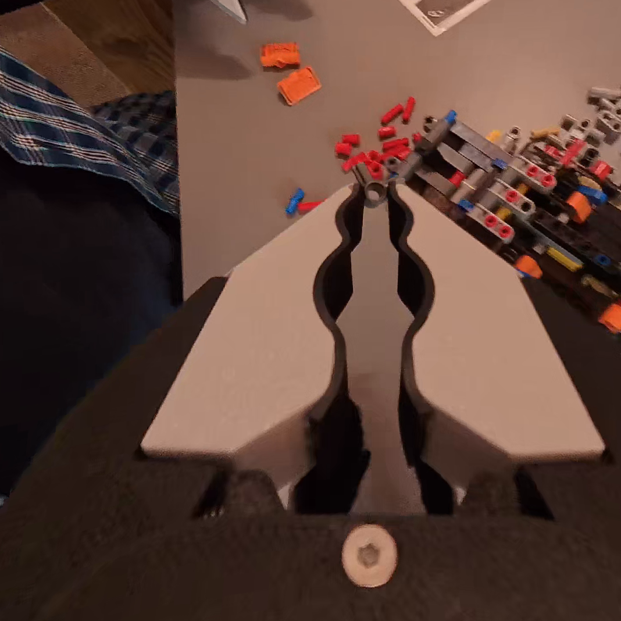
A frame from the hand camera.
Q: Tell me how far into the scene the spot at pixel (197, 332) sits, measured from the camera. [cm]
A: Its depth is about 9 centimeters.
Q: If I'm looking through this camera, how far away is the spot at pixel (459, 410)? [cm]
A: The depth is 7 centimeters.
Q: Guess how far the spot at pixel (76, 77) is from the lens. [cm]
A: Its depth is about 131 centimeters.
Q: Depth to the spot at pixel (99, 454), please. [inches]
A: Roughly 3 inches from the viewpoint.
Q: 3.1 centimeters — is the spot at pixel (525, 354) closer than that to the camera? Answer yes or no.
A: no
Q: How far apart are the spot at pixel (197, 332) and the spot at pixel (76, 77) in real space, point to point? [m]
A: 1.52 meters
